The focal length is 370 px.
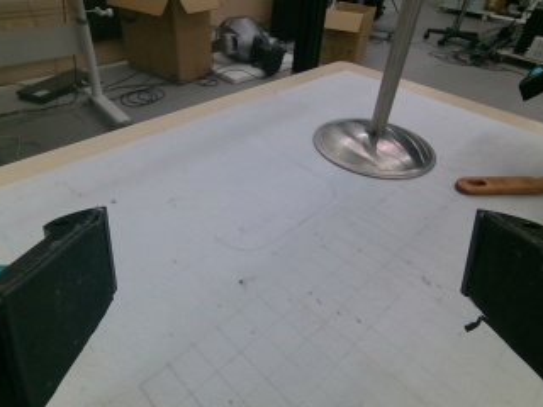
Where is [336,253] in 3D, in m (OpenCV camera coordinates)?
(0.055, 0.043, 0.317)

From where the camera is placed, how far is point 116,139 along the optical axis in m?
0.44

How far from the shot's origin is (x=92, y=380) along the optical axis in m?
0.21

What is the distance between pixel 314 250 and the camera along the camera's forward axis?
1.042 ft

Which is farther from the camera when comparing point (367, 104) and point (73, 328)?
point (367, 104)

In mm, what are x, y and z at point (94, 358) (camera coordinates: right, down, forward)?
(-112, 98, 225)

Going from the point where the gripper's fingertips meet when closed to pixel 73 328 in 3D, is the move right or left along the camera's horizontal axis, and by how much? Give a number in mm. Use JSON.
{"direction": "left", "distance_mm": 41}

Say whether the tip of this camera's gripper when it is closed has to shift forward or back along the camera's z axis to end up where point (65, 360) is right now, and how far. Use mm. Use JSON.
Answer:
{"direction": "back", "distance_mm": 49}

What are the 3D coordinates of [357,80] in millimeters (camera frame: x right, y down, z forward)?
(152, -219, 664)

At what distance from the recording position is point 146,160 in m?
0.41

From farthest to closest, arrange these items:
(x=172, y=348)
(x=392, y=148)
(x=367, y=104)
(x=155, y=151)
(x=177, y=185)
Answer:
(x=367, y=104) > (x=392, y=148) > (x=155, y=151) > (x=177, y=185) > (x=172, y=348)

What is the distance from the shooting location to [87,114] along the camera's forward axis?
187.7 centimetres

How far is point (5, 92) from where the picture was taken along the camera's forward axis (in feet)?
6.62

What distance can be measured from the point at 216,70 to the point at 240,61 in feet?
0.74

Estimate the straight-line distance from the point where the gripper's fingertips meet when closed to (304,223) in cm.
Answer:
23.2

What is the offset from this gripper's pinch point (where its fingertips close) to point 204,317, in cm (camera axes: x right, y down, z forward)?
(-5.1, 7.3, 14.3)

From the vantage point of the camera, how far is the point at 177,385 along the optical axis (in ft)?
0.71

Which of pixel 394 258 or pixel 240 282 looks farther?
pixel 394 258

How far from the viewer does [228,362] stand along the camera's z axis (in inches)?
9.15

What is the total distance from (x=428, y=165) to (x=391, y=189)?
73 mm

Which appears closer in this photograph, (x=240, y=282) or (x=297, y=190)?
(x=240, y=282)

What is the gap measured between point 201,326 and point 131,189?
0.585 ft

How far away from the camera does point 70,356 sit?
6.7 centimetres

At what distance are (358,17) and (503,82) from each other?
1.15 meters

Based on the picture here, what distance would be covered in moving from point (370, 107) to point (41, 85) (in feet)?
7.02

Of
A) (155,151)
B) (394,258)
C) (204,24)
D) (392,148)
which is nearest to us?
(394,258)

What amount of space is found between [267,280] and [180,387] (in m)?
0.10
